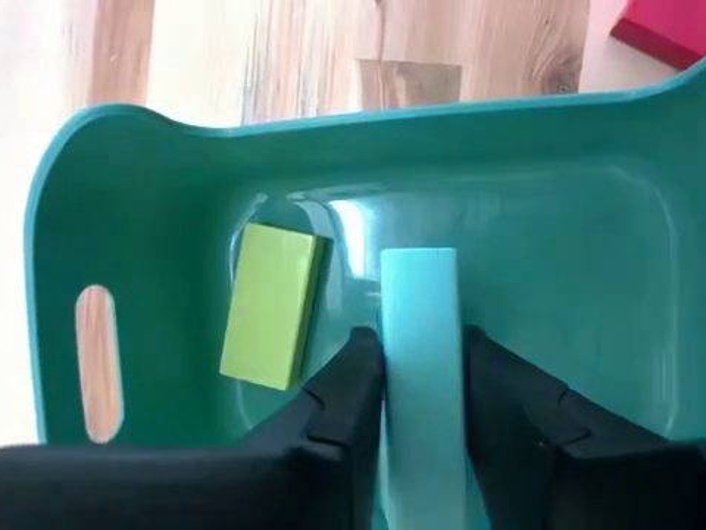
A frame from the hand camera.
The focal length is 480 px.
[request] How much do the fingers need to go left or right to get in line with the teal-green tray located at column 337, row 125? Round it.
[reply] The TCP must translate sideways to align with the teal-green tray, by 2 cm to the left.
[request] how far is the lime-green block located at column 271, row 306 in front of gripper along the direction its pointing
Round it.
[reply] Along the gripper's pointing direction, the lime-green block located at column 271, row 306 lies ahead of the fingertips by 7 cm.
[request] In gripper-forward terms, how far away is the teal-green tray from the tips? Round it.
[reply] The approach-axis offset between the TCP and the teal-green tray is 5 cm.
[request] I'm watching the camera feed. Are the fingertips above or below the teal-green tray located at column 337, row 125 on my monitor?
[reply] In the camera image, the fingertips are below the teal-green tray located at column 337, row 125.
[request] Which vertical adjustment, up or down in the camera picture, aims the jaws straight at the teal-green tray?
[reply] Per the wrist feed, pointing the jaws at the teal-green tray needs a move up.
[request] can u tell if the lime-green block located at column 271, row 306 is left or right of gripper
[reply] Relative to the end effector, the lime-green block located at column 271, row 306 falls on the left.
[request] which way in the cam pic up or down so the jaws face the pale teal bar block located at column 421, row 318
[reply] Seen from the hand camera, aiming at the pale teal bar block located at column 421, row 318 calls for a shift up.
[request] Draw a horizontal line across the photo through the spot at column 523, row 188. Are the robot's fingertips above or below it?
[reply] The robot's fingertips appear below the spot at column 523, row 188 in the photo.
